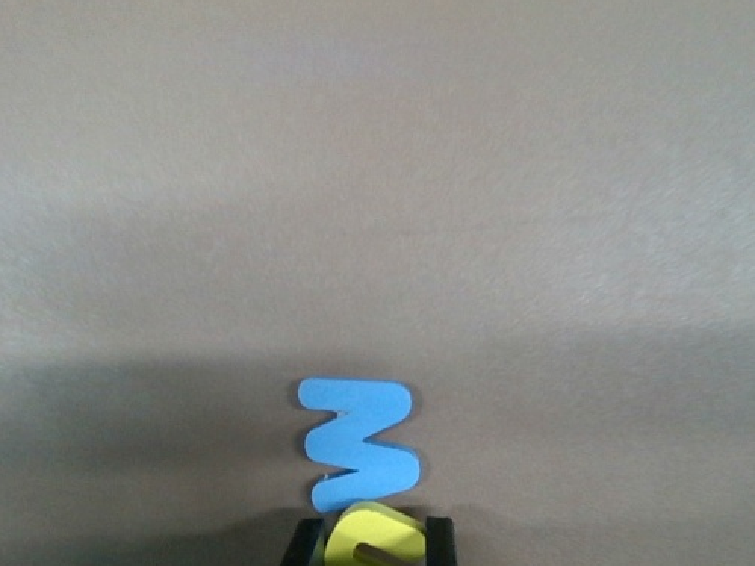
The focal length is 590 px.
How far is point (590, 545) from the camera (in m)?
0.172
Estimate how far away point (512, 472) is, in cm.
17.3
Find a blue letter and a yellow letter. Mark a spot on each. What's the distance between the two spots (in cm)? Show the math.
Blue letter: at (360, 444), depth ≈ 16.9 cm
Yellow letter: at (345, 548), depth ≈ 16.0 cm
Offset in the image plane ≈ 2.7 cm
Depth offset = 16.9 − 16.0 = 0.9 cm
Straight-line distance = √(offset in the image plane² + depth offset²) = √(2.7² + 0.9²) = 2.8 cm
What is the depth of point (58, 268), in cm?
17.8
